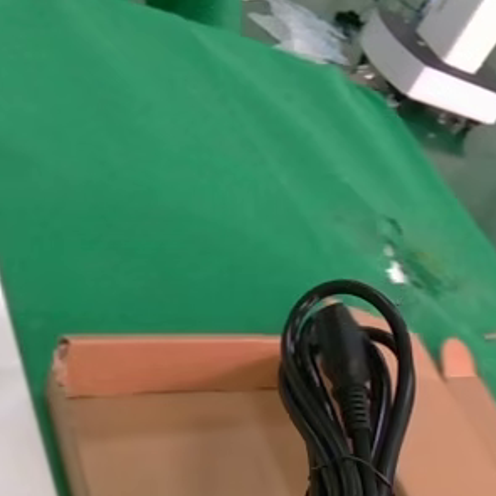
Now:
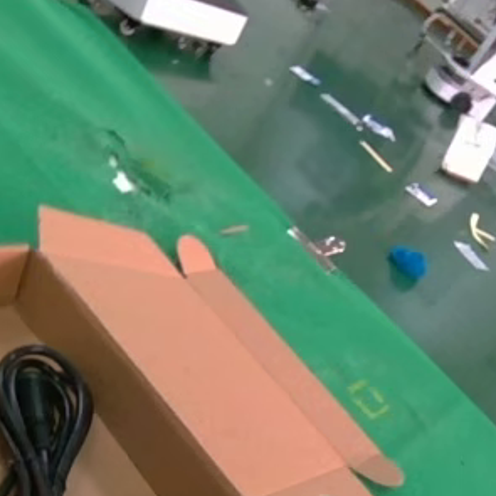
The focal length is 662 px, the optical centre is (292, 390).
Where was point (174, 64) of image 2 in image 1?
[430, 138]
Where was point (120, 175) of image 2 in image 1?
[394, 266]
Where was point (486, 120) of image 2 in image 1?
out of view
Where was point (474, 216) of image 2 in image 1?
out of view
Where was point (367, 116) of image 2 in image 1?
out of view
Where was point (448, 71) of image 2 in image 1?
out of view
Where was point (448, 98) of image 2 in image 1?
out of view
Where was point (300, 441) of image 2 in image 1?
out of view
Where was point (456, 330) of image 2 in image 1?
out of view
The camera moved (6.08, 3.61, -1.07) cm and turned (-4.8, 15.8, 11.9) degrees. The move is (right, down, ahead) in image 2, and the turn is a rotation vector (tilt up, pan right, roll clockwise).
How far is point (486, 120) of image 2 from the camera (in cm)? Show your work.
Match in image 1: out of view, so can't triangulate
Depth by eye ~ 509.5 cm
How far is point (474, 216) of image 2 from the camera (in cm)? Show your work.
Match in image 1: out of view, so can't triangulate
Depth by eye ~ 363.5 cm
